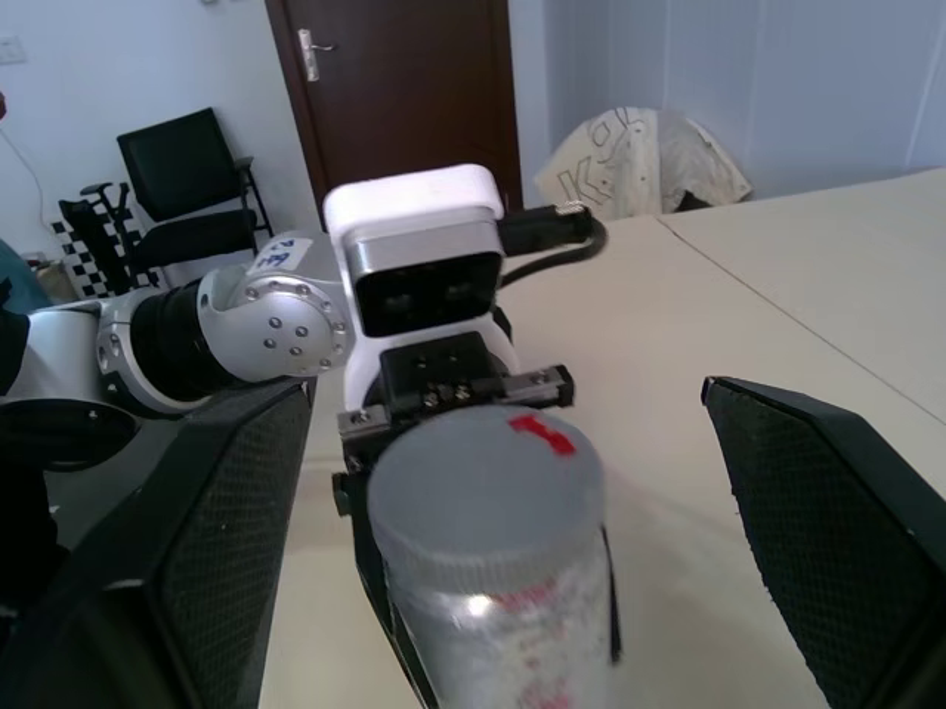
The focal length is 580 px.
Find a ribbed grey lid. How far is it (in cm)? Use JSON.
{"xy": [488, 495], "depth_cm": 10.3}
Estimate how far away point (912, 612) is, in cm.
5.7
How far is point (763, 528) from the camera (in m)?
0.08
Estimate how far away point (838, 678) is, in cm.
6.7
